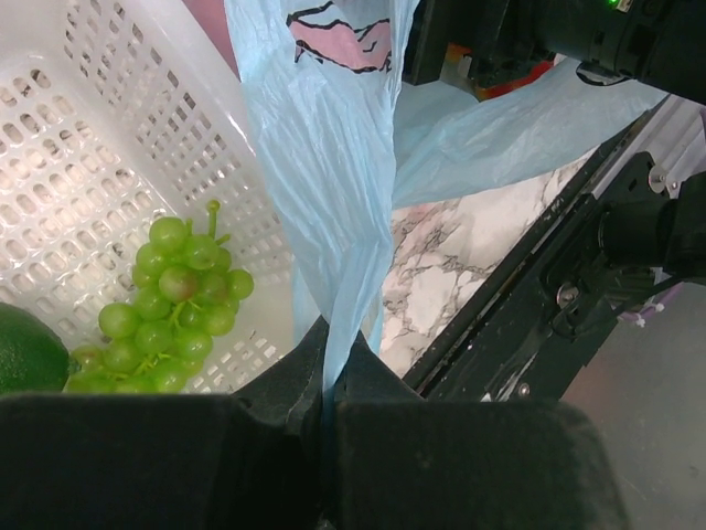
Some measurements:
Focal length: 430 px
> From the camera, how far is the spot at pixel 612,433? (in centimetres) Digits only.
45.7
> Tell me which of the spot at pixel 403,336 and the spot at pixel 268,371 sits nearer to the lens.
spot at pixel 268,371
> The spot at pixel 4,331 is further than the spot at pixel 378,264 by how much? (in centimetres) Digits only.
6.5
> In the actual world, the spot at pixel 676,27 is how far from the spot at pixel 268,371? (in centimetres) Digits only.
18.0
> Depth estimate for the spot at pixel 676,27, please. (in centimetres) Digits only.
15.1
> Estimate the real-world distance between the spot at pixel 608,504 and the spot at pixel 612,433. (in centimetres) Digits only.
52.4
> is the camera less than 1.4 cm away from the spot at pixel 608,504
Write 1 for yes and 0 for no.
0
